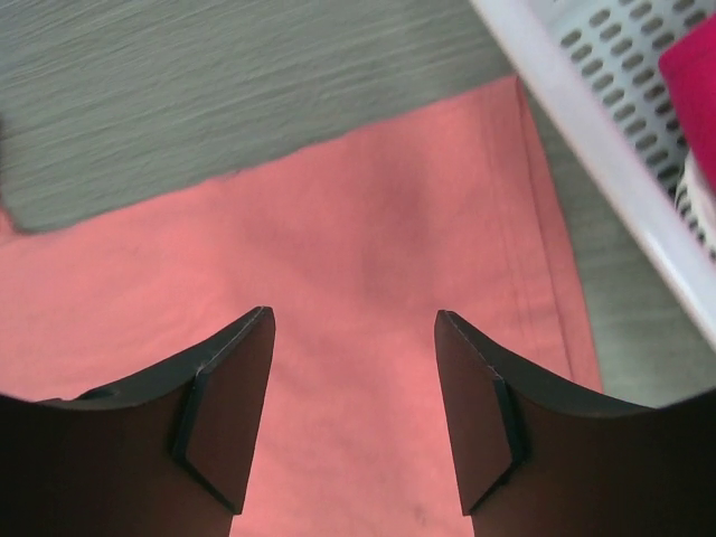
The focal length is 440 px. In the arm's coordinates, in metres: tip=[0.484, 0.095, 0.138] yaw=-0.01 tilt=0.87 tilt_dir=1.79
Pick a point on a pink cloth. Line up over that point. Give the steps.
Pink cloth: pixel (421, 213)
Going straight down, the gripper lands at: (406, 291)
Error right in the image ≈ 0.009 m
Error up in the image ≈ 0.047 m
Image right, in the arm's axes = (cos(yaw), sin(yaw)) = (cos(-0.01), sin(-0.01)) = (1.000, -0.010)
Image up, in the arm's axes = (-sin(yaw), cos(yaw)) = (0.010, 1.000)
Move = error right · image right + error up · image up = 0.009 · (1.000, -0.010) + 0.047 · (0.010, 1.000) = (0.009, 0.047) m
Target = tip + move = (0.484, 0.095) + (0.009, 0.047) = (0.493, 0.142) m
Distance to move = √(0.009² + 0.047²) = 0.048 m
Lined up to begin with (within 0.02 m)? 0.048 ≥ 0.02, so no
